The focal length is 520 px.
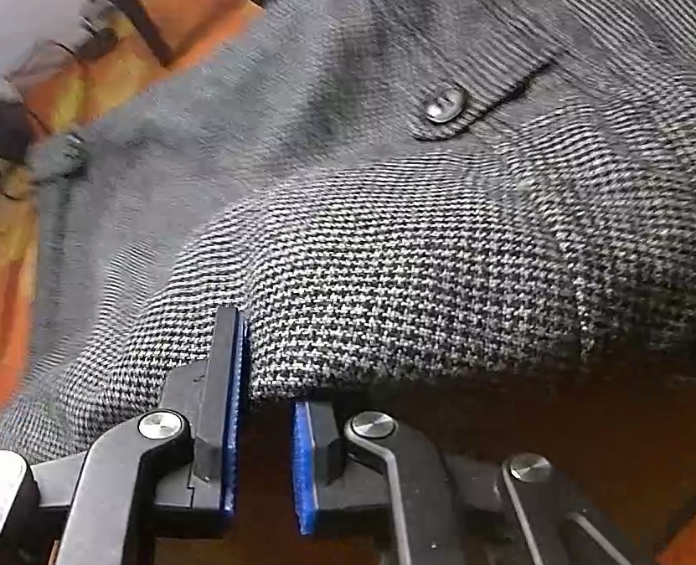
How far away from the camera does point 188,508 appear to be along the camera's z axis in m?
0.071

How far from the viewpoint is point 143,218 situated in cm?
26.2

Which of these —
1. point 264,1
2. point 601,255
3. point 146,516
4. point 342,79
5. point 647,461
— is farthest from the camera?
point 264,1

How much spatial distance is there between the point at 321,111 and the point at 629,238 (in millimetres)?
146

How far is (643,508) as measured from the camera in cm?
13.3

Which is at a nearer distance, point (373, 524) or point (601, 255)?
point (373, 524)

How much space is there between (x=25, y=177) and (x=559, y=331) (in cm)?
51.5

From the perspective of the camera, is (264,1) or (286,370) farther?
(264,1)

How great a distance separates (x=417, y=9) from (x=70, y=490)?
0.209 meters

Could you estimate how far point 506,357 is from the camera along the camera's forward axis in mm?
101

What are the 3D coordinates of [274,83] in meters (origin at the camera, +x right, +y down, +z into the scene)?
(-0.033, -0.093, 0.226)

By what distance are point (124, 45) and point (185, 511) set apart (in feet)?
1.459

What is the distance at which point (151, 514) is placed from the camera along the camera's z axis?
0.069 meters

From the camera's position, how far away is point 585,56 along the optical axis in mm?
150

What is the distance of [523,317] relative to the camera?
10.1cm

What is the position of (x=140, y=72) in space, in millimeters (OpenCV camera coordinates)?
(-164, -166, 362)

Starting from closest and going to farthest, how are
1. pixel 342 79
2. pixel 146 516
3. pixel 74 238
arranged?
pixel 146 516 → pixel 342 79 → pixel 74 238

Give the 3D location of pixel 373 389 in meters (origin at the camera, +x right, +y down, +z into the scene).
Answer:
(0.005, 0.021, 0.101)

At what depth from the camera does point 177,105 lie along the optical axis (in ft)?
0.866

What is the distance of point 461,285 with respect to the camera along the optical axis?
0.338ft

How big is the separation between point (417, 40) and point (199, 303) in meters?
0.140

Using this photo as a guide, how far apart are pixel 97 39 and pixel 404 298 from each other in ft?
1.437

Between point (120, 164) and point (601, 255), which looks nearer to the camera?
point (601, 255)
